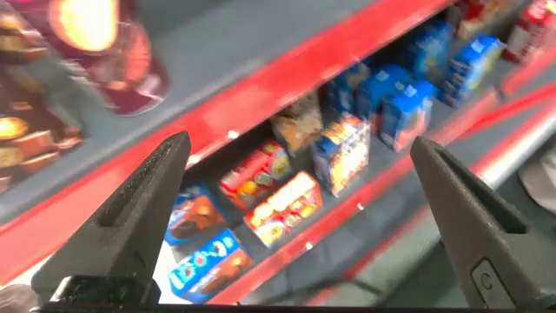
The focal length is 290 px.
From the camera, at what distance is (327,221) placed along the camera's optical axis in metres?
0.607

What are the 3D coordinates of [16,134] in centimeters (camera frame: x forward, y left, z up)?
(21.3, 19.7, 1.9)

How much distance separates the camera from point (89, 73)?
214mm

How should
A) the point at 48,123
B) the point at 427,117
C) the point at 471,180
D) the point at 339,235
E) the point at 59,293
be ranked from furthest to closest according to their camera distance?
the point at 339,235 → the point at 427,117 → the point at 48,123 → the point at 471,180 → the point at 59,293

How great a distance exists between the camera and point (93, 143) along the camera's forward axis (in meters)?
0.248

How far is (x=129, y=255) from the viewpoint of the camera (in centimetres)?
7.7

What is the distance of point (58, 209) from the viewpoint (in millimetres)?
221

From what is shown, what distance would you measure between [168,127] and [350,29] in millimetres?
188

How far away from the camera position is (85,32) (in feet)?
0.637

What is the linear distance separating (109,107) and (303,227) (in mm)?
442

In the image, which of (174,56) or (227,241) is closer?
(174,56)

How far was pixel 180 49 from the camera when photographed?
1.030 ft

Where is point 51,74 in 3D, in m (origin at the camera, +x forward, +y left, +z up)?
(0.327, 0.262, 0.098)

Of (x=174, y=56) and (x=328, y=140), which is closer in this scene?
(x=174, y=56)

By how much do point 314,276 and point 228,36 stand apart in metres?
0.661

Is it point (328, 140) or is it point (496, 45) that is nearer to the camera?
point (328, 140)

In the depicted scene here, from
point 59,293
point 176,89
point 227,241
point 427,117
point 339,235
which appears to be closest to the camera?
point 59,293

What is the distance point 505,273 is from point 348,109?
63.5 cm

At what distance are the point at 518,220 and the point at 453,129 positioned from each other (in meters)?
0.737

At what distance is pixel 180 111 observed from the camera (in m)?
0.256

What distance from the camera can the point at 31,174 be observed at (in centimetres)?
23.6

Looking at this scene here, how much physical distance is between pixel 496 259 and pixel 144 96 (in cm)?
25.7

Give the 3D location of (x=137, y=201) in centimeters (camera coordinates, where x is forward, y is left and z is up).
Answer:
(8.8, 4.3, -1.3)
